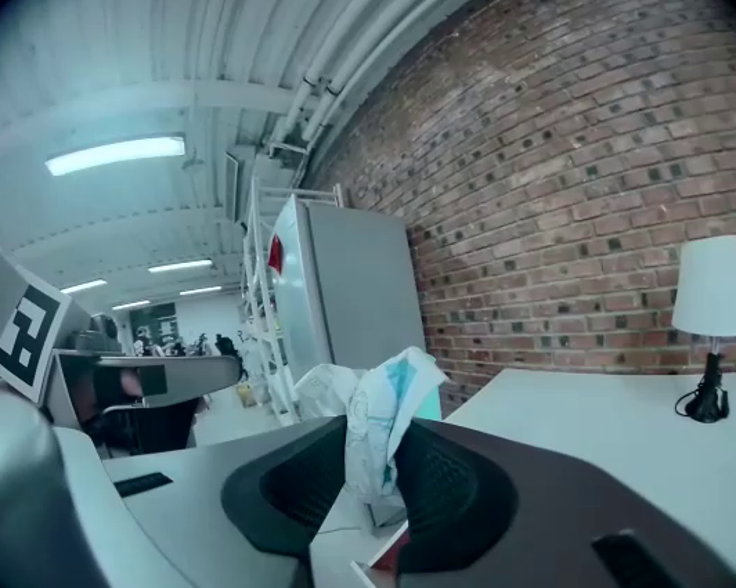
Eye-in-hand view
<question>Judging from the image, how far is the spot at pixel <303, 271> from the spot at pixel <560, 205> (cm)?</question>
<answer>87.5</answer>
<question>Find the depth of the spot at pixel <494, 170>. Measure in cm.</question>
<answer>67.4</answer>
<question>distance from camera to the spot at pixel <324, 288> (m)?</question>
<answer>0.716</answer>
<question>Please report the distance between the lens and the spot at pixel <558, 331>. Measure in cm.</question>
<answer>54.8</answer>
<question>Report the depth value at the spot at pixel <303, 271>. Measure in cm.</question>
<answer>67.9</answer>
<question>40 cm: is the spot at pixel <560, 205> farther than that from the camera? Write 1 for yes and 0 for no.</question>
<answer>1</answer>
